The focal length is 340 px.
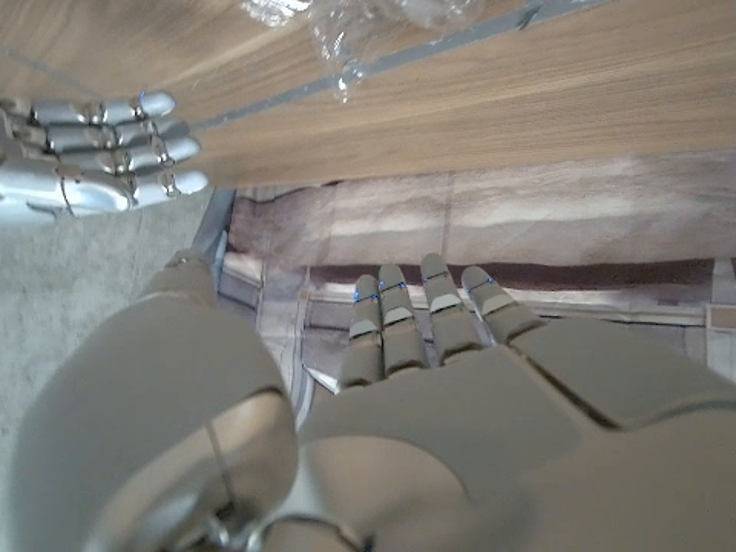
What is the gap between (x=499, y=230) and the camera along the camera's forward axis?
523 mm

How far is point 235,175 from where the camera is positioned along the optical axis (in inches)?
30.70

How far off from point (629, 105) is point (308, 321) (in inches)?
22.06

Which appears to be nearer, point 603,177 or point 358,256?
point 603,177

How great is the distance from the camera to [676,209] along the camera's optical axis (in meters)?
0.420

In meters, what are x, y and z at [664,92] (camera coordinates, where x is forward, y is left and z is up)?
(0.344, -0.273, 0.156)

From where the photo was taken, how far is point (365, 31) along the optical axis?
0.314 m

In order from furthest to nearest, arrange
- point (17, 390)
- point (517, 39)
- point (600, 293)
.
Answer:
point (17, 390)
point (600, 293)
point (517, 39)

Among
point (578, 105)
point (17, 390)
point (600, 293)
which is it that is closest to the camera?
point (578, 105)

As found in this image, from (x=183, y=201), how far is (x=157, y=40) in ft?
1.811

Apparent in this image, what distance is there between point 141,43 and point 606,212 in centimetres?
58.3

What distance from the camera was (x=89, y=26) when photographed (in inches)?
13.85

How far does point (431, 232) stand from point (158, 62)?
17.14 inches

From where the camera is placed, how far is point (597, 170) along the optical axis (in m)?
0.473

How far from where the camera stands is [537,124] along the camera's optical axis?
0.420 meters

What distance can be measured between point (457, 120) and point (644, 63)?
0.173m

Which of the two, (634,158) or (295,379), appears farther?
(295,379)

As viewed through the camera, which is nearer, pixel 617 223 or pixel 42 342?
pixel 617 223

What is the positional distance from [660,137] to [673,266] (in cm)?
13.3

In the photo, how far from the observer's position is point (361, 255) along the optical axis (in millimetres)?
649

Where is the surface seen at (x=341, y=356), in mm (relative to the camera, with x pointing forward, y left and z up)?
(638, 53, -141)

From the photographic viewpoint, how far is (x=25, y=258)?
1.988 ft

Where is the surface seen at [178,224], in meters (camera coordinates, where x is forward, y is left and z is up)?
(0.846, 0.490, 0.121)
